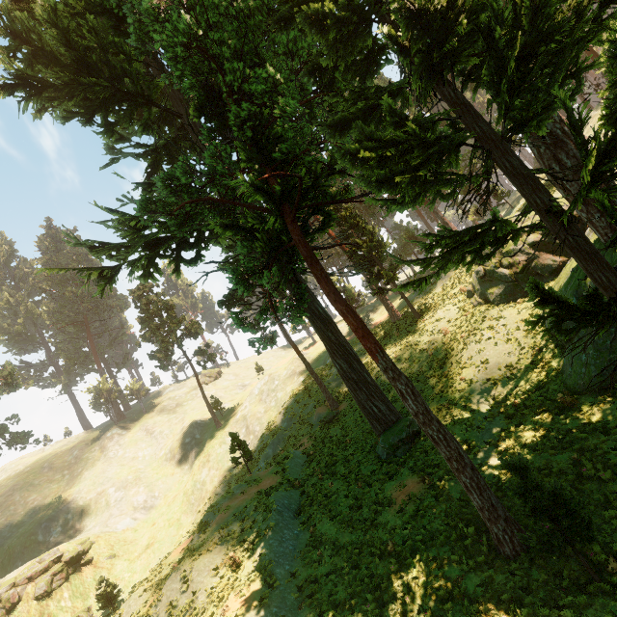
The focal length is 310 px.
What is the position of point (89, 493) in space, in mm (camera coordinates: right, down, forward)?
(-29948, 25209, 42125)

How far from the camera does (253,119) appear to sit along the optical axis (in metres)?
13.0

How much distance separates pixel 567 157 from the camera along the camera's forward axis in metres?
12.4

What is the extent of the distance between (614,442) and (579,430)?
123 cm

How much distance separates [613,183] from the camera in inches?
478

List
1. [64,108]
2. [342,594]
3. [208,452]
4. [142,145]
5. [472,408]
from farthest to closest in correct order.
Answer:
[208,452], [142,145], [64,108], [472,408], [342,594]

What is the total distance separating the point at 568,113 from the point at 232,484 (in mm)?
37029

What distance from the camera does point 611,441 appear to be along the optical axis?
10.7 m

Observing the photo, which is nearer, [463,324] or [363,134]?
[363,134]

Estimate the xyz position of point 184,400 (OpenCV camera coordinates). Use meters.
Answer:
(-24.91, 18.51, 62.03)

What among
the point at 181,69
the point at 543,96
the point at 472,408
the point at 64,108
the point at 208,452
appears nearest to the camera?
the point at 543,96

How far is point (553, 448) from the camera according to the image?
39.3 ft

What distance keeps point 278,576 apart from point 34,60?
3189 centimetres

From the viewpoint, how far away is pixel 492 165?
8.84 metres

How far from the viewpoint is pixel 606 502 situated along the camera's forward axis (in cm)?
941

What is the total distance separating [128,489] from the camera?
134ft

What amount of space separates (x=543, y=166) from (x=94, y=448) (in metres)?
69.0

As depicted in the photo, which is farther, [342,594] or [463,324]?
[463,324]

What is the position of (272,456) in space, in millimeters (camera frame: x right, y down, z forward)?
(-3527, 14436, 30094)

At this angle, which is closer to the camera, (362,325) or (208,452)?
(362,325)

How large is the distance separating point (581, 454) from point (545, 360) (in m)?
6.02

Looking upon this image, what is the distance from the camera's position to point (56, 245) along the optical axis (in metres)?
70.8

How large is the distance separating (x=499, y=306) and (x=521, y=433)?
34.2 feet
